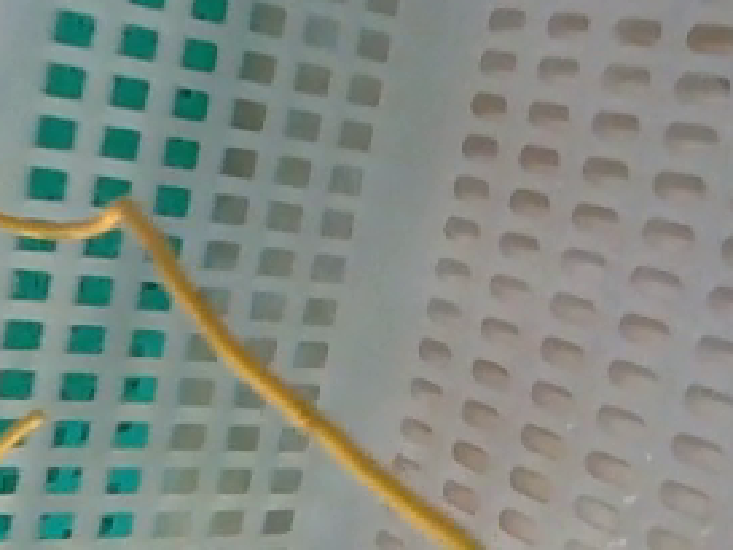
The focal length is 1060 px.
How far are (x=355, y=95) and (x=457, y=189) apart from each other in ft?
0.102

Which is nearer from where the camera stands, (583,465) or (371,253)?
(583,465)

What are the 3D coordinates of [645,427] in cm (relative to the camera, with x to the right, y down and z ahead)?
(5.3, 2.9, 21.2)

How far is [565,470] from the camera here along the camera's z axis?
22.3 cm

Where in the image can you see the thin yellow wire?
[205,317]

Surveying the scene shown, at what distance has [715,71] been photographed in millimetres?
205

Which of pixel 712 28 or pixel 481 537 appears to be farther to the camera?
pixel 481 537

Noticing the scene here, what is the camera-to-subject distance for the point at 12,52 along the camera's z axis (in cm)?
19.6

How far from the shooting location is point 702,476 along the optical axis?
20.5 cm

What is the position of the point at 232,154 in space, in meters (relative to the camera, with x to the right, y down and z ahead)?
(-0.029, -0.026, 0.227)

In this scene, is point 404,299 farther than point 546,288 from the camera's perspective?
Yes

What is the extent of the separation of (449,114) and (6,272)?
10.4cm

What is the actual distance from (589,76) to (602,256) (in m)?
0.037

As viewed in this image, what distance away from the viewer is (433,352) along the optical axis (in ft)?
0.804

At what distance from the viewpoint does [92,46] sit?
0.203 metres

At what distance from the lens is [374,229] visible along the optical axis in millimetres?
247

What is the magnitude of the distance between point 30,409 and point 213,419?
1.70 inches

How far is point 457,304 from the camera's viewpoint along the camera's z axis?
24.1 centimetres
